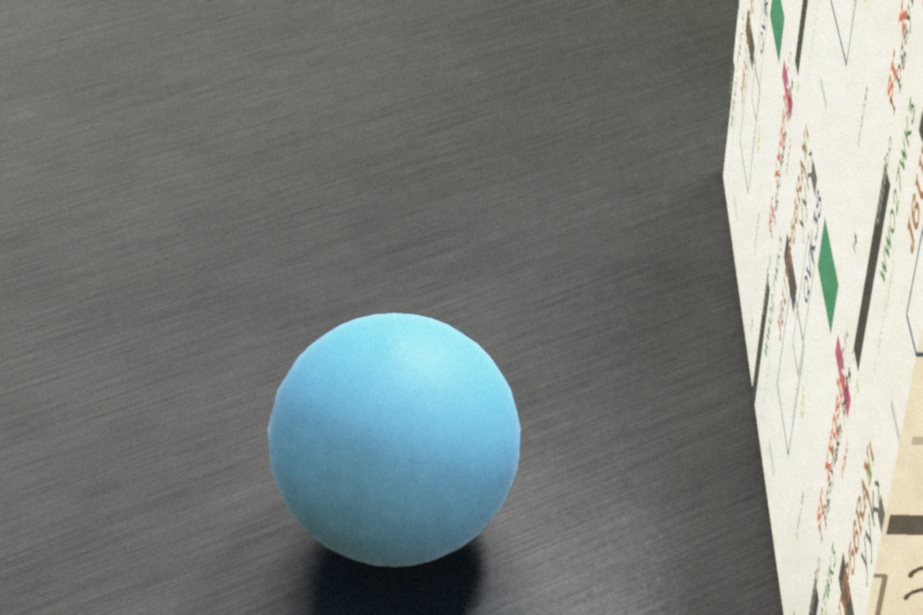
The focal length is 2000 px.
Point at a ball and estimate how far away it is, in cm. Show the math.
Pixel: (394, 439)
Opposite edges: (385, 315), (403, 565)
Apparent span = √((403 − 385)² + (565 − 315)²) = 251 px
True span ≈ 6.5 cm
Depth = focal length × true span ÷ apparent span = 2000 × 6.5 ÷ 251 = 51.8 cm
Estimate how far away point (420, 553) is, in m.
0.513
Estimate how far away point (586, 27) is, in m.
0.762
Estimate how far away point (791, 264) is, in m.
0.524
